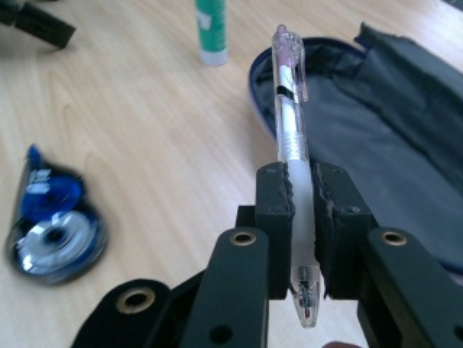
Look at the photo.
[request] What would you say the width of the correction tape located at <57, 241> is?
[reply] 52mm, roughly.
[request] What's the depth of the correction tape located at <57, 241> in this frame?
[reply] 172mm.
